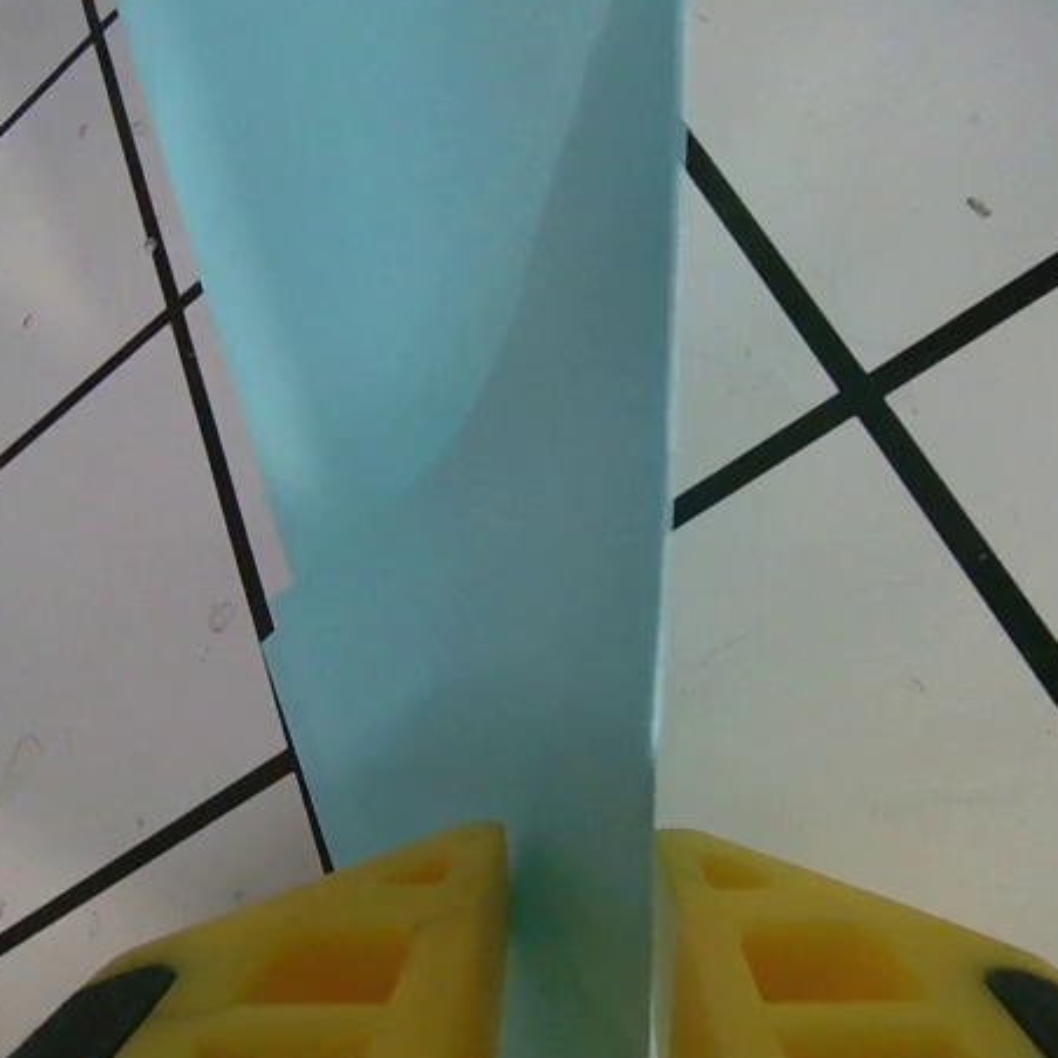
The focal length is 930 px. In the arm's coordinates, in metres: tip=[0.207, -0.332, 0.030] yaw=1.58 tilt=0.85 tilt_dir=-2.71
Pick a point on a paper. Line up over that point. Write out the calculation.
Paper: at (427, 162)
Spot straight below the gripper: (634, 866)
Gap right in the picture ≈ -0.031 m
Gap up in the picture ≈ 0.105 m
Picture right, in the arm's axes = (cos(yaw), sin(yaw)) = (cos(1.58), sin(1.58)) = (-0.009, 1.000)
Picture up, in the arm's axes = (-sin(yaw), cos(yaw)) = (-1.000, -0.009)
Move = gap right × picture right + gap up × picture up = -0.031 × (-0.009, 1.000) + 0.105 × (-1.000, -0.009) = (-0.105, -0.032) m
New position = tip + move = (0.207, -0.332) + (-0.105, -0.032) = (0.102, -0.364) m
Distance to move = √((-0.105)² + (-0.032)²) = 0.110 m
Lined up to begin with (within 0.02 m)? 0.110 ≥ 0.02, so no
